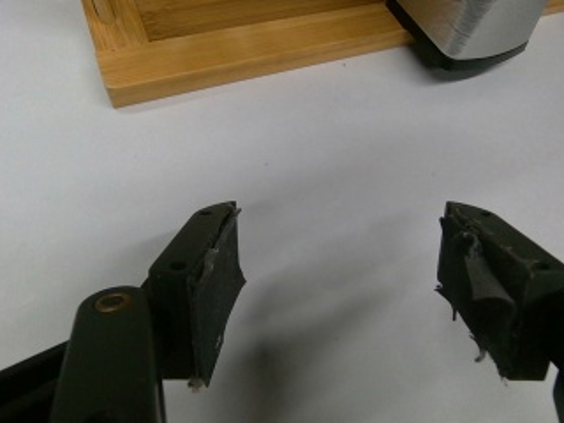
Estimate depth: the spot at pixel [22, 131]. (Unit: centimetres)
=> 14.3 centimetres
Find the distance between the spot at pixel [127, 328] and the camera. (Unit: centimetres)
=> 6.2 centimetres
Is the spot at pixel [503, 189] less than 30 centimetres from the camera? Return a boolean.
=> True
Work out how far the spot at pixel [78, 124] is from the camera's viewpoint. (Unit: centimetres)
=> 14.6 centimetres
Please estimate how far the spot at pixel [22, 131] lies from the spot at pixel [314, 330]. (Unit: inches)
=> 4.9 inches
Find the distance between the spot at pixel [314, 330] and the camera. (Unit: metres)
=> 0.120 metres
